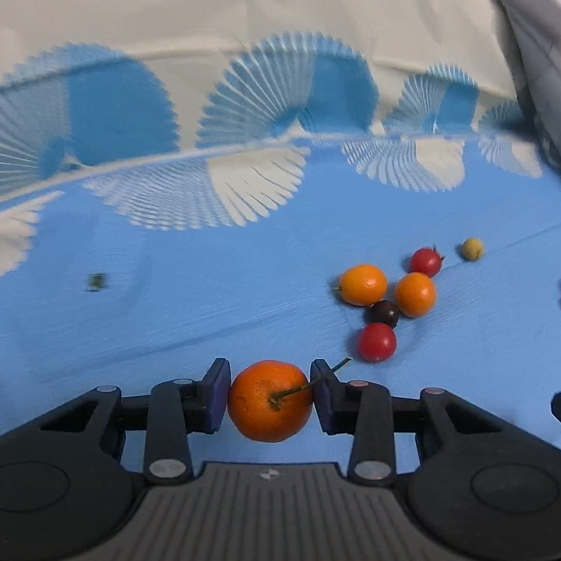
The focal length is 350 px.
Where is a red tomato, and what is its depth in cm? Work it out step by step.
Position in the image: (376, 345)
Edge pixels: (377, 322), (377, 361)
Size in the image = 361 - 322 = 39 px
Physical size: about 3.0 cm
Distance from the camera = focal length * physical size / size in the image = 350 * 3.0 / 39 = 26.9 cm
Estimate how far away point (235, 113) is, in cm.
40.1
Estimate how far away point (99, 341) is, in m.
0.247
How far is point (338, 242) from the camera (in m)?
0.343
